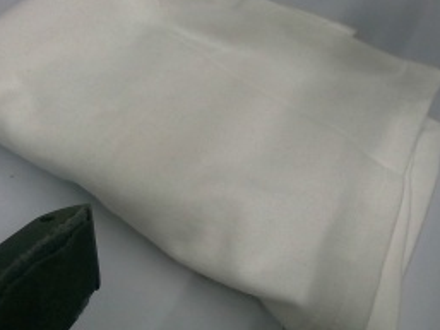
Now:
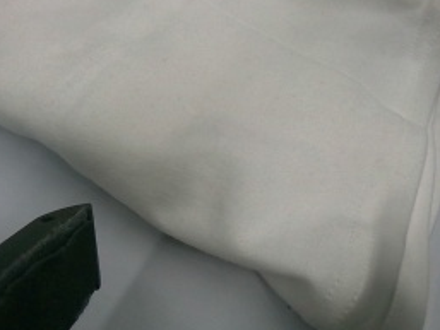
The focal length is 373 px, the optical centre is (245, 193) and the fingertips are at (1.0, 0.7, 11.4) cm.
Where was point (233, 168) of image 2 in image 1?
[239, 211]
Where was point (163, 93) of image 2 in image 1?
[182, 147]
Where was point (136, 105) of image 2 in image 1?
[160, 157]
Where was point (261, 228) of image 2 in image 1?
[260, 261]
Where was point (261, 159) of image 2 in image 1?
[262, 204]
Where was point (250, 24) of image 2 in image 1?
[256, 86]
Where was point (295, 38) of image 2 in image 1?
[294, 98]
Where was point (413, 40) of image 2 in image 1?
[394, 99]
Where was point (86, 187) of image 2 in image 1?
[116, 223]
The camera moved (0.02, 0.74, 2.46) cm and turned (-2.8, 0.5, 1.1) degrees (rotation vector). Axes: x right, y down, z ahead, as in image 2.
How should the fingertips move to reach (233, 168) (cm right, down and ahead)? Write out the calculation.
In image 1: (239, 211)
Lens distortion: small
With the camera's turn undone = (239, 211) rotated by (2.8, -0.5, -1.1) degrees = (236, 193)
Shift in y = 193 - 168 = 25 px
Pixels from centre = 193 - 193 = 0 px
Depth = (focal length * move down - pixels from centre * move ahead) / shift = (373 * 0.74 - 0 * 2.46) / 25 = (276.02 - 0) / 25 = 276.02 / 25 = 11.0 cm
Right of the camera = (x - centre x) * depth / focal length = (233 - 245) * 11.0 / 373 = -0.4 cm
Down from the camera = (y - centre y) * depth / focal length = (168 - 193) * 11.0 / 373 = -0.7 cm
Offset = (right, down, depth) - fingertips = (-0.4, -0.7, 11.0) - (1.0, 0.7, 11.4) = (-1.4, -1.4, -0.4) cm
Would the fingertips close on that exact spot? maybe
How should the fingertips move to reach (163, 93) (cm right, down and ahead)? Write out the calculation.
In image 1: (182, 147)
Lens distortion: small
With the camera's turn undone = (182, 147) rotated by (2.8, -0.5, -1.1) degrees = (177, 130)
Shift in y = 130 - 93 = 37 px
Pixels from centre = 130 - 193 = -63 px
Depth = (focal length * move down - pixels from centre * move ahead) / shift = (373 * 0.74 - (-63) * 2.46) / 37 = (276.02 - (-154.98)) / 37 = 431 / 37 = 11.6 cm
Right of the camera = (x - centre x) * depth / focal length = (163 - 245) * 11.6 / 373 = -2.6 cm
Down from the camera = (y - centre y) * depth / focal length = (93 - 193) * 11.6 / 373 = -3.1 cm
Offset = (right, down, depth) - fingertips = (-2.6, -3.1, 11.6) - (1.0, 0.7, 11.4) = (-3.6, -3.8, 0.2) cm
Would the fingertips close on that exact spot? no
